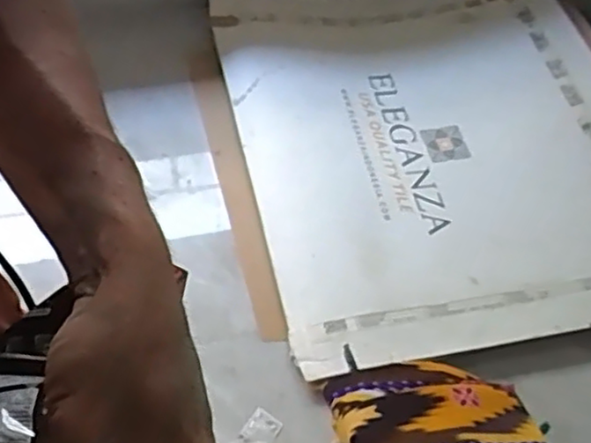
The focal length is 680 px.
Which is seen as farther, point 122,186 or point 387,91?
point 387,91

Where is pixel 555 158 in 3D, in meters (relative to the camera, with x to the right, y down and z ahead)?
(0.582, -0.136, 1.626)

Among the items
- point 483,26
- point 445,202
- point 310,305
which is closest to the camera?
point 310,305

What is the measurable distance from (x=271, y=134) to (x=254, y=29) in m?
0.301

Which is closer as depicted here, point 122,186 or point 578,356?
point 122,186

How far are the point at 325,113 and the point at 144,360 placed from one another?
1.405 metres

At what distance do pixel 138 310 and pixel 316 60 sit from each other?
1.518 meters

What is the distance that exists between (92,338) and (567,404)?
130.6 centimetres

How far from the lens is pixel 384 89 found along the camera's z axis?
5.645 ft

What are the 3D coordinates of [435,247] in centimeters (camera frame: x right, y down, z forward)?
(29.9, 6.0, 151.0)

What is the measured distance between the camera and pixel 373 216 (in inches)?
59.91

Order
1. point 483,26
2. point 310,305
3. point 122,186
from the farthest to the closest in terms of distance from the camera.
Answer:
point 483,26, point 310,305, point 122,186

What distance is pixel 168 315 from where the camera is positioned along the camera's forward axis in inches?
11.47

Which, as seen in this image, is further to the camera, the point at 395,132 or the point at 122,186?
the point at 395,132

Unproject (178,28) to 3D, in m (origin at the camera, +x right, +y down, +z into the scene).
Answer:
(-0.291, -0.470, 1.701)

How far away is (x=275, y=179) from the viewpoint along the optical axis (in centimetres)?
152.9

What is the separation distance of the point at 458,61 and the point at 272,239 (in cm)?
69.3

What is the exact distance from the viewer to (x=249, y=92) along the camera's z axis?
1608 mm

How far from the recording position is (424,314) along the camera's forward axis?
1396 millimetres

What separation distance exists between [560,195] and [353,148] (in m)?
0.466

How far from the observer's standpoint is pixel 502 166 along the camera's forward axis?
1624mm

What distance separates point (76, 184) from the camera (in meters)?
0.308

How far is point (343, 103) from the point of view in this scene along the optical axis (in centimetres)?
167.5
